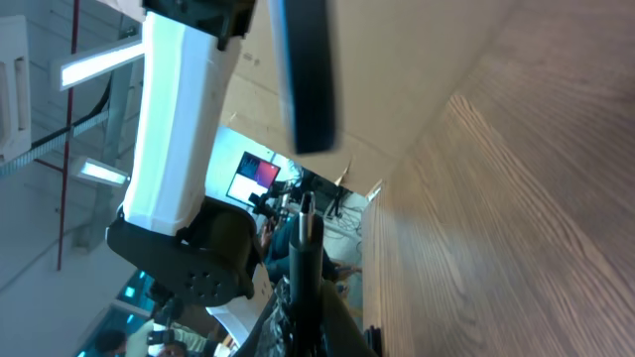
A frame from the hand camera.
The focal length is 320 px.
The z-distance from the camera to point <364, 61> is 742 mm.
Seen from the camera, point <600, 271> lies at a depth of 291 mm.
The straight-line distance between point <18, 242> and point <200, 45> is 4634 mm.
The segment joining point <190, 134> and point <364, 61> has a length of 582 mm.
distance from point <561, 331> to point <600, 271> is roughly 67 mm
